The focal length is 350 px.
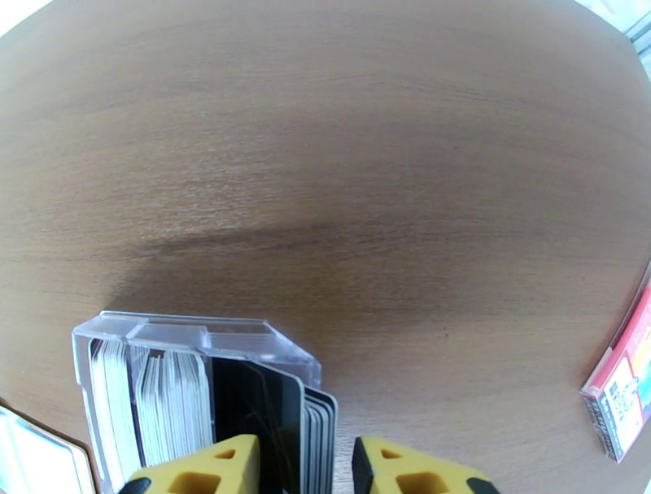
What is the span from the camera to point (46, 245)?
0.506ft

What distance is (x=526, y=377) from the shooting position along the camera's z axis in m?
0.16

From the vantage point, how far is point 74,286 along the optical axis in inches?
6.07

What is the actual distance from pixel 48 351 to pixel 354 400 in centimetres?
18.4

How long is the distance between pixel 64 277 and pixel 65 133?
0.305ft

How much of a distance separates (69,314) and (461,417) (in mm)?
224

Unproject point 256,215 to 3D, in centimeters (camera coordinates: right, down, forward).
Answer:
(-2.9, -2.4, 15.7)

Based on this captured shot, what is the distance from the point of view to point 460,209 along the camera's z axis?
0.16m

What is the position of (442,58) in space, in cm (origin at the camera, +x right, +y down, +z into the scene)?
(7.2, -12.3, 16.1)

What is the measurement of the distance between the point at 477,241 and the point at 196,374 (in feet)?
0.46

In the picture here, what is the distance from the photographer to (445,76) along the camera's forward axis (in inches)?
6.33

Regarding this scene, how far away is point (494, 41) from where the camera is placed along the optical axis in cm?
16.3

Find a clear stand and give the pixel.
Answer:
(195,336)

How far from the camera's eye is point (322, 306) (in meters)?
0.16

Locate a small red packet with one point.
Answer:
(620, 387)

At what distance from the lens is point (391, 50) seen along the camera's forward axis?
0.527ft
